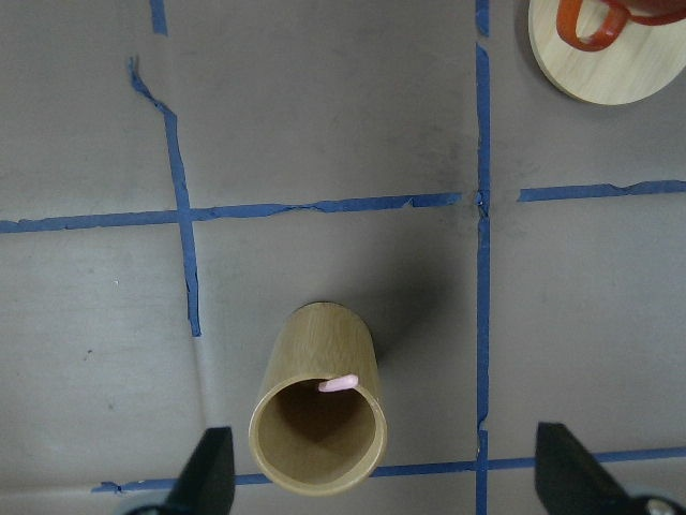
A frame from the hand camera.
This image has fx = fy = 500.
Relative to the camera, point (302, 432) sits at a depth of 35.1 centimeters.
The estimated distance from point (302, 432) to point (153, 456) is 17.3 centimeters.
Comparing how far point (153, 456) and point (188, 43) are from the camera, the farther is point (153, 456).
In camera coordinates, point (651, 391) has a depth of 42.8 centimeters.
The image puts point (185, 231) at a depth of 39.4 centimeters.
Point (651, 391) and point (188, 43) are 47.3 centimeters apart.
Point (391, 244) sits 39.7 centimeters from the camera.
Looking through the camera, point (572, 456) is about 12.5 centimeters away.
